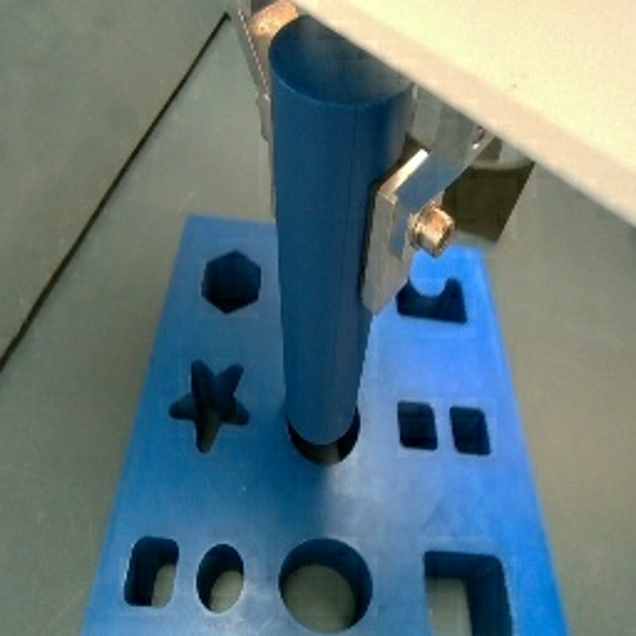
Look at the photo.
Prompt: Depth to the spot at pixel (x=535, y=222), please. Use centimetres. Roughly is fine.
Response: Approximately 40 centimetres.

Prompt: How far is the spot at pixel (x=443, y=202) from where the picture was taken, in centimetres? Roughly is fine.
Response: Close to 37 centimetres.

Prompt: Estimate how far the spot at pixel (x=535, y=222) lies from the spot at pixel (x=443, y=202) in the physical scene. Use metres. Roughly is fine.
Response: They're about 0.11 metres apart.

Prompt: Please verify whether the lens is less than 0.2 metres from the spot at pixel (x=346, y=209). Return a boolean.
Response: true

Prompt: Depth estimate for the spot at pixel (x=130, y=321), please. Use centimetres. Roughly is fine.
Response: Somewhere near 30 centimetres.

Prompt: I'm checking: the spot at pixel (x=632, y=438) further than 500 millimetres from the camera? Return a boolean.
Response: false

